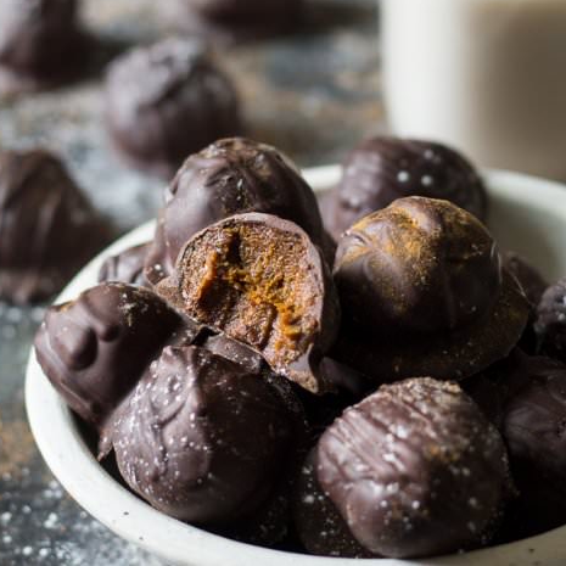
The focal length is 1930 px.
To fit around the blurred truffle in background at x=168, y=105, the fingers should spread 0.033 m.
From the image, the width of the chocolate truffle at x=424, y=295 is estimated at 0.032 m.
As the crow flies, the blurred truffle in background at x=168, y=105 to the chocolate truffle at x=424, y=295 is 0.204 m.
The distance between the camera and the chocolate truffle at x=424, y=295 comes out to 0.303 m.
